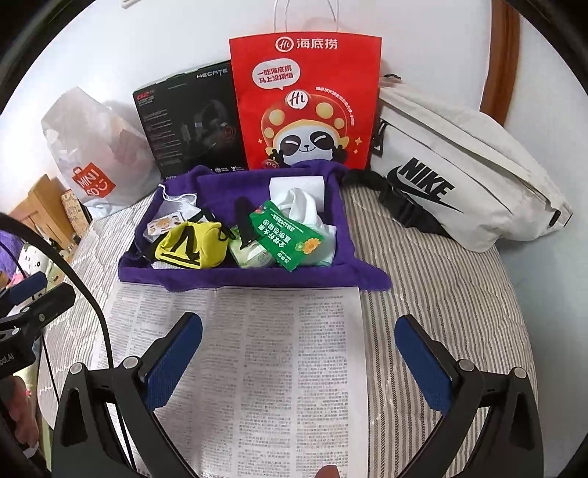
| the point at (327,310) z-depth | 254 mm. |
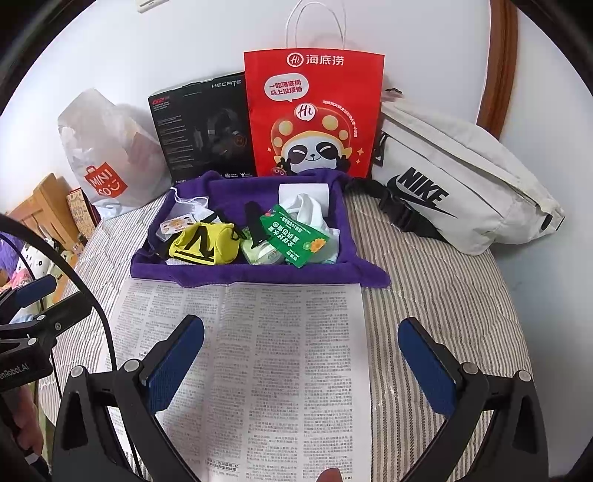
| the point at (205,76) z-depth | 345 mm. |
